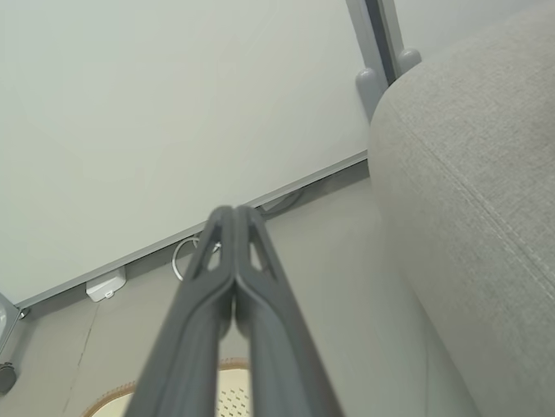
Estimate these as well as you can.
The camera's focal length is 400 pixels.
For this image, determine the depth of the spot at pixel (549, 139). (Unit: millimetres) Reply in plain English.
The range from the camera to the spot at pixel (549, 139) is 272 mm.
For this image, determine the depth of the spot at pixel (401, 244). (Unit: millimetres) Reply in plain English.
The range from the camera to the spot at pixel (401, 244) is 446 mm.
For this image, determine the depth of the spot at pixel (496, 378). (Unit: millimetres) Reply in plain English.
The range from the camera to the spot at pixel (496, 378) is 276 mm.
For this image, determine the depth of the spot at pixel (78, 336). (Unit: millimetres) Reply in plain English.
The range from the camera to the spot at pixel (78, 336) is 864 mm.
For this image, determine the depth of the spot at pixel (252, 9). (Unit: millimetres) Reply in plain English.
The range from the camera to the spot at pixel (252, 9) is 643 mm.
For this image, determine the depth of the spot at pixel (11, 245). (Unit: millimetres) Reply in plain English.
The range from the camera to the spot at pixel (11, 245) is 817 mm.
